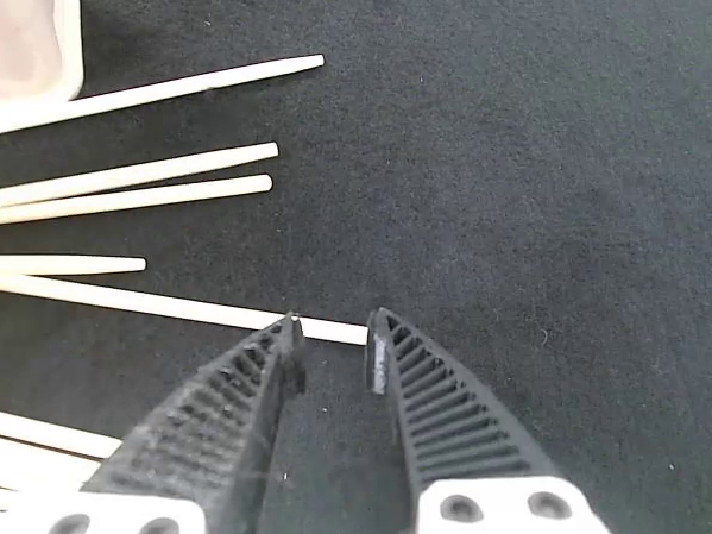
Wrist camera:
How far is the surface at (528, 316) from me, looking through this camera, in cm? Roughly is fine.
19 centimetres or so.

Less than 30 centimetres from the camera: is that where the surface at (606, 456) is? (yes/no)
Yes.

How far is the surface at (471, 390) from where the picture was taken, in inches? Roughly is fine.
It's 4 inches away.

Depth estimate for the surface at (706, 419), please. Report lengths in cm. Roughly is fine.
Around 19 centimetres.

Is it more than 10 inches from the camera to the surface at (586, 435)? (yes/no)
No.

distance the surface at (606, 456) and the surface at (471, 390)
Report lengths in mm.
Straight line: 104 millimetres.

